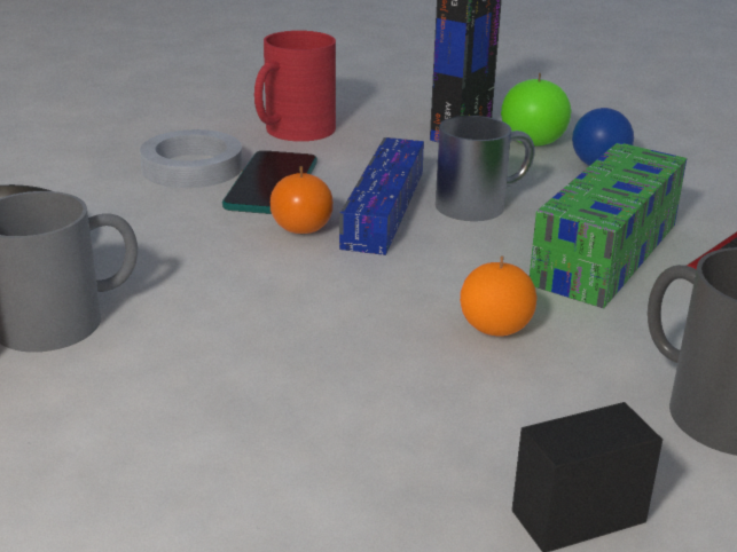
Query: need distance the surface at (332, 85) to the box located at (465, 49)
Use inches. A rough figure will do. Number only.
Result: 6
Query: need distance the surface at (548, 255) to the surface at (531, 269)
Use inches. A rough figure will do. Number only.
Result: 1
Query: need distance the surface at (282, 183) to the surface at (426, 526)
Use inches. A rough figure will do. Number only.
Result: 16
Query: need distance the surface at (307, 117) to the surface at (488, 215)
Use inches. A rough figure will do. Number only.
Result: 11
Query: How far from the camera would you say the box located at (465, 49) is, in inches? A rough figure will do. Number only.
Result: 43
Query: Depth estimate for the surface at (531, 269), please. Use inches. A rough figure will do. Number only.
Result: 33
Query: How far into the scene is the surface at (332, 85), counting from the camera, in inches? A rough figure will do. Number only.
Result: 45
